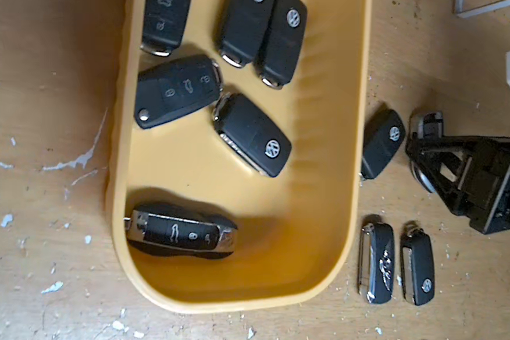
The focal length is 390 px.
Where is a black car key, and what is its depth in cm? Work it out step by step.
Pixel: (248, 130)
Edges: (218, 102), (284, 165)
Apparent size = √((284 - 218)² + (165 - 102)²) = 91 px
True size ≈ 6.8 cm
Depth = focal length × true size / apparent size = 390 × 6.8 / 91 = 29.1 cm
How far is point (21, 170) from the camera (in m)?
0.227
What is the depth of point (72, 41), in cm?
24.1
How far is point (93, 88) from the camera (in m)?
0.247
